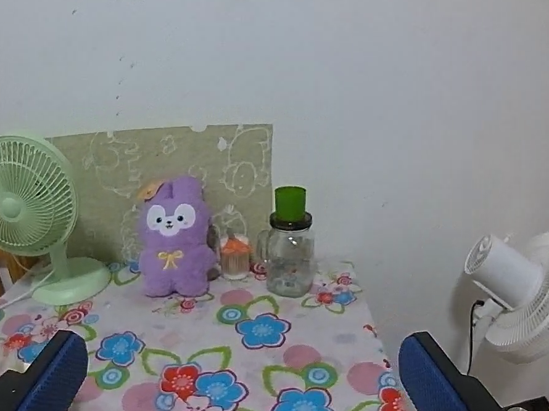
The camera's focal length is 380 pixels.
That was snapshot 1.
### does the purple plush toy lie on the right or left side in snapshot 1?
left

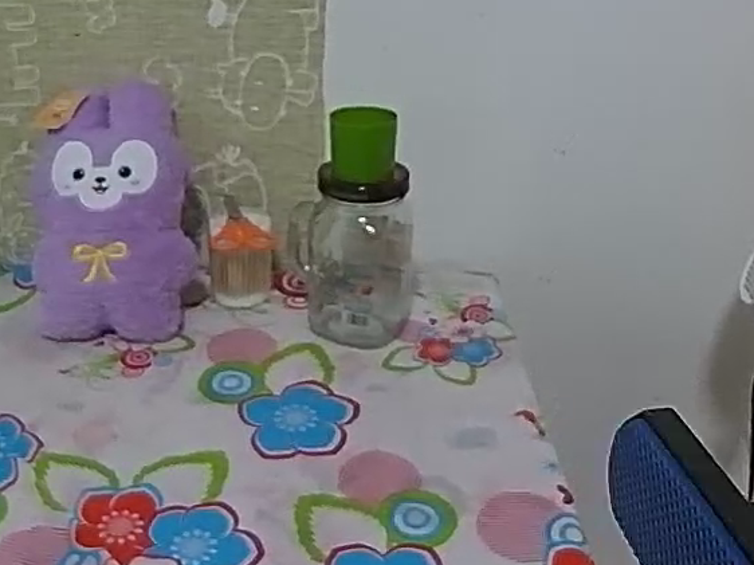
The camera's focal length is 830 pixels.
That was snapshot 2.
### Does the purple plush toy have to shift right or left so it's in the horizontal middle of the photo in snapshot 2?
right

